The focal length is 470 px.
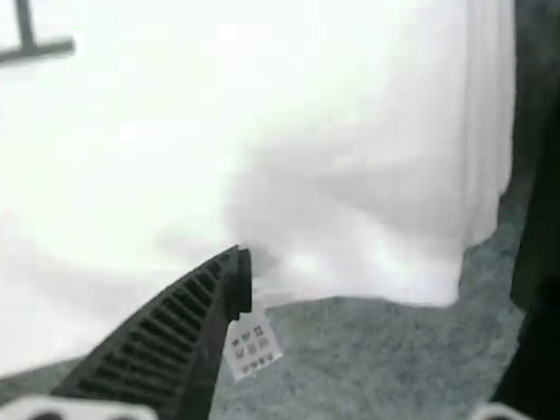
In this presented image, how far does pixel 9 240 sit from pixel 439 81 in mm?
129

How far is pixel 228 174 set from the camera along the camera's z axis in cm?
12.5

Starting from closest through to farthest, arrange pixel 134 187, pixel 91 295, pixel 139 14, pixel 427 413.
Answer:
1. pixel 139 14
2. pixel 134 187
3. pixel 91 295
4. pixel 427 413

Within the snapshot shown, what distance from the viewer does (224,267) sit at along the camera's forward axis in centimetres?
12.2

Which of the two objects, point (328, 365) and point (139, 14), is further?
point (328, 365)

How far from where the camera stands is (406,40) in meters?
0.105

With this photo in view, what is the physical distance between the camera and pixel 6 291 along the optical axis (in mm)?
152

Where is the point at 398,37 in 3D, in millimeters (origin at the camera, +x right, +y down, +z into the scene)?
(27, -39, 104)

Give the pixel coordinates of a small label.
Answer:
(252,348)

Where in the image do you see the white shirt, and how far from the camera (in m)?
(265, 112), 0.115 m

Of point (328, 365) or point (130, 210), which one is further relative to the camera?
point (328, 365)

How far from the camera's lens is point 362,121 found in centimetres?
11.5

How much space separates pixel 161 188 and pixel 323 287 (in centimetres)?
5.6

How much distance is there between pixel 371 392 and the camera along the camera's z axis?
0.168 metres

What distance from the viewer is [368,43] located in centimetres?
10.5

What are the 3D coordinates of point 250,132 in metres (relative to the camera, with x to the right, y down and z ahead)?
(-0.008, -0.020, 0.118)

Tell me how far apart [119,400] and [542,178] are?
0.342 feet

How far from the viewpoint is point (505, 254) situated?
0.134 meters

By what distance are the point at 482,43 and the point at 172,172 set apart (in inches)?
3.21
